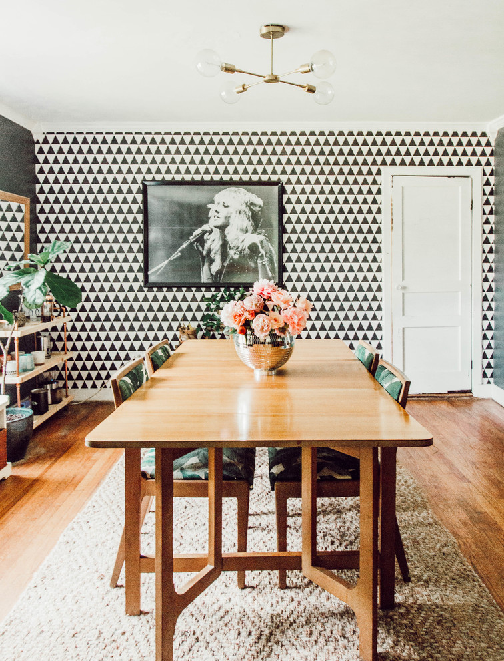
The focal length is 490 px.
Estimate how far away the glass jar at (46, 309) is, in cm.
401.2
